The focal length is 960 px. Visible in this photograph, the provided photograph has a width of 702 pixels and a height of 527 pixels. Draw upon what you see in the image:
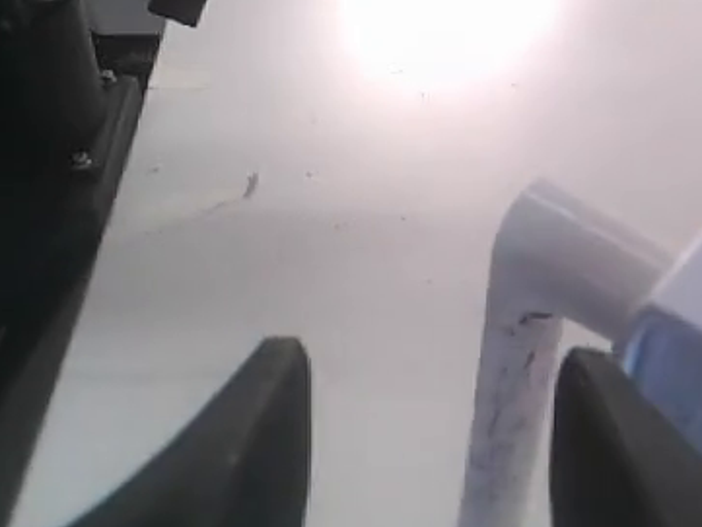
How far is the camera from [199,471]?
0.087m

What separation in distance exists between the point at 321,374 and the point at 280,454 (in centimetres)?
33.6

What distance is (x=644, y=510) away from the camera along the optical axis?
0.268ft

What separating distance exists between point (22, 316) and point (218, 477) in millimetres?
392

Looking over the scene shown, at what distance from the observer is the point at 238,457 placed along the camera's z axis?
8.9cm

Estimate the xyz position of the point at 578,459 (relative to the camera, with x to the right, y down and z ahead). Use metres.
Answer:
(0.023, 0.020, 0.098)

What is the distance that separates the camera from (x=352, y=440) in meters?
0.411

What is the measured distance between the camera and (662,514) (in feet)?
0.265

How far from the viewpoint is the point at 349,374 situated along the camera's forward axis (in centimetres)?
43.4

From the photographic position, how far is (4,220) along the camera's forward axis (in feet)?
1.541

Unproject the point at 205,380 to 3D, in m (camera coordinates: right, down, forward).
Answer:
(-0.063, 0.050, 0.432)

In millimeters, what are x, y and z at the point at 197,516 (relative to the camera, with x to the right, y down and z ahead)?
(-12, 20, 80)

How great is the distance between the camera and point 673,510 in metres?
0.082

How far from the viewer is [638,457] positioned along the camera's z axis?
0.090 m
